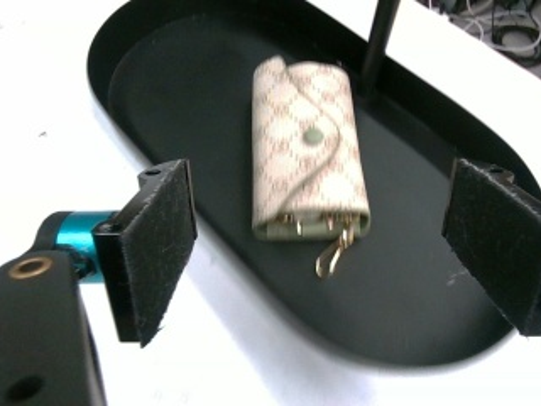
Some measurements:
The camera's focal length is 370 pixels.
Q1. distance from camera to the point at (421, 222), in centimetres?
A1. I'd estimate 20.1 cm.

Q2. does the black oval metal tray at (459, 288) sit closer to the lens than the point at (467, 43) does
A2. yes

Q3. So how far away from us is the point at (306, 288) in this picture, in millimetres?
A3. The depth is 185 mm.

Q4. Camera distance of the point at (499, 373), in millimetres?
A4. 167 mm, roughly.

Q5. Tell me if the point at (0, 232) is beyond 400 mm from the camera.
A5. no

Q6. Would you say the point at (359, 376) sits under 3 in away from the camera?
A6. no

